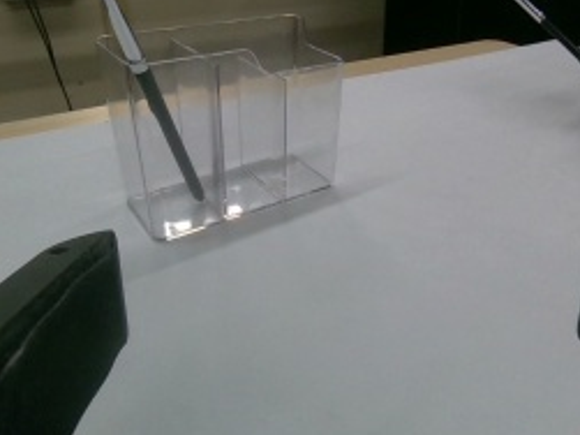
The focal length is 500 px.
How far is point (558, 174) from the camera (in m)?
0.366
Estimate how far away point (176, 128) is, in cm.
25.3
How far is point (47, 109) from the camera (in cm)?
138.1
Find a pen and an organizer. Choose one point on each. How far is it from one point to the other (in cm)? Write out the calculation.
Pen: at (142, 70), depth ≈ 23.0 cm
Organizer: at (250, 84), depth ≈ 26.4 cm
Offset in the image plane ≈ 4.7 cm
Depth offset = 26.4 - 23.0 = 3.4 cm
Straight-line distance = sqrt(offset in the image plane^2 + depth offset^2) = sqrt(4.7^2 + 3.4^2) = 5.8 cm
